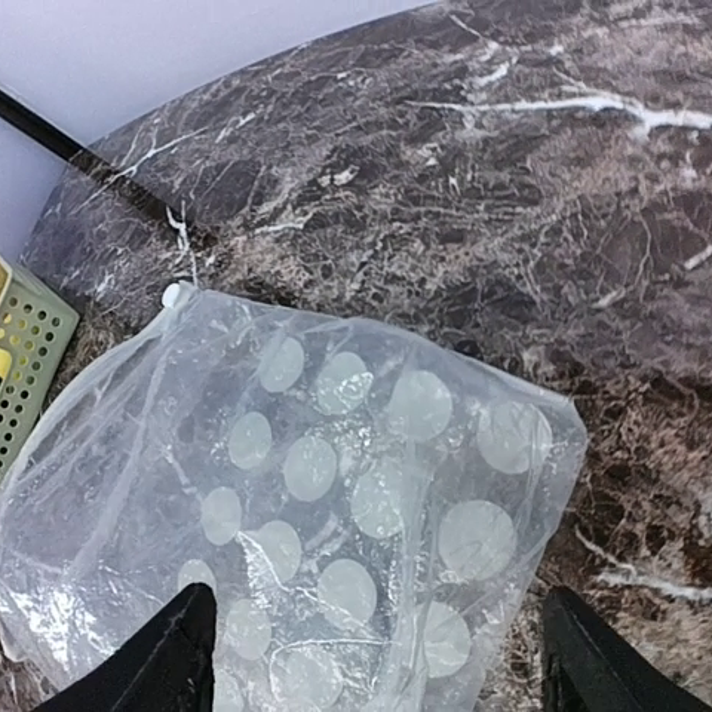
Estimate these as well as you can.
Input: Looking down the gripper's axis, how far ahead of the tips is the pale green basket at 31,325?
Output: Only counting the approach direction, the pale green basket at 31,325 is forward of the fingertip plane by 0.285 meters.
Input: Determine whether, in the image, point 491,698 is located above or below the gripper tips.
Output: In the image, point 491,698 is below the gripper tips.
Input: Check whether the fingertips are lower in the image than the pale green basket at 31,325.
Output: Yes.
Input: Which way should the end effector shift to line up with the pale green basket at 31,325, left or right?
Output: Measured against the claw, the pale green basket at 31,325 lies left.
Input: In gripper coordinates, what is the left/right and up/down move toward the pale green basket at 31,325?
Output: The sideways and vertical offset from the gripper's axis to the pale green basket at 31,325 is 0.303 meters left and 0.049 meters down.
